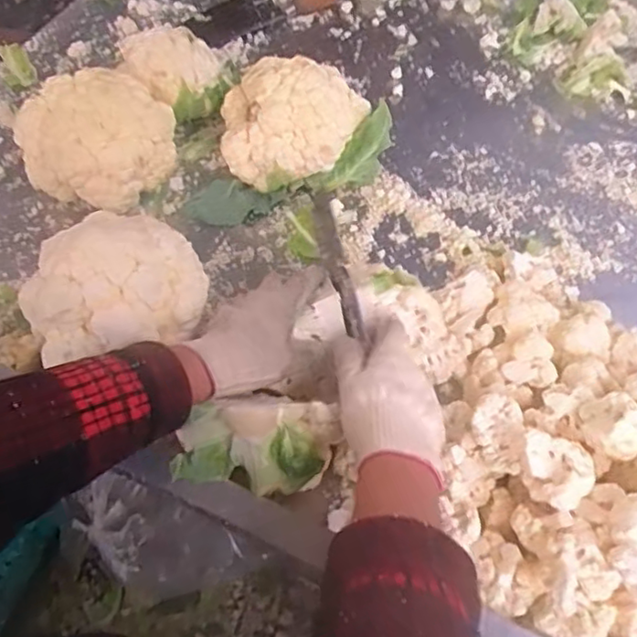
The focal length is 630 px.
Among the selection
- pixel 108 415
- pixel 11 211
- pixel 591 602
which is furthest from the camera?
pixel 11 211

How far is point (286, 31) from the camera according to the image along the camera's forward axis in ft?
3.21

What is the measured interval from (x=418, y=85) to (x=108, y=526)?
2.410 feet

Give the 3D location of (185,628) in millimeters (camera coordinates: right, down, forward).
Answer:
(-181, 420, 876)

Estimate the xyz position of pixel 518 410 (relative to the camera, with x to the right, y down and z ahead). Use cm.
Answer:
(18.5, 8.5, 60.0)

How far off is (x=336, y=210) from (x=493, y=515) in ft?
1.29

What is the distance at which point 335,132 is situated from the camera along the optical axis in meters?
0.73

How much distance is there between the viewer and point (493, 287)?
28.04 inches

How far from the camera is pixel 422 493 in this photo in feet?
1.56

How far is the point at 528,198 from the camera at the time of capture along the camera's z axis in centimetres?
83.1

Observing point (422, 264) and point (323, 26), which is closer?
point (422, 264)

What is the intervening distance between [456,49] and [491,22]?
8.9 cm

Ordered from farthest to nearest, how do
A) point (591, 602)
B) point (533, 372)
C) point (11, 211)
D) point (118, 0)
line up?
point (118, 0) → point (11, 211) → point (533, 372) → point (591, 602)

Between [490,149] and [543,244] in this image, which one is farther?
[490,149]

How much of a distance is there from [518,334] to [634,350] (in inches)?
5.17

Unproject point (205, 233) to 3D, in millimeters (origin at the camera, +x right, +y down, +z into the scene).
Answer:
(-139, -104, 765)

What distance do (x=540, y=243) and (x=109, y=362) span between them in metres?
0.54

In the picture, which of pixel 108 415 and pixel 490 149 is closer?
pixel 108 415

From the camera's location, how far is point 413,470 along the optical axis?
475 mm

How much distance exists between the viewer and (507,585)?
0.53m

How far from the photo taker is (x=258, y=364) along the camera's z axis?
555mm

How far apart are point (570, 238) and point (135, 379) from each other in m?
0.57

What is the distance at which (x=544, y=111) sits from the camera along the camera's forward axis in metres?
0.93
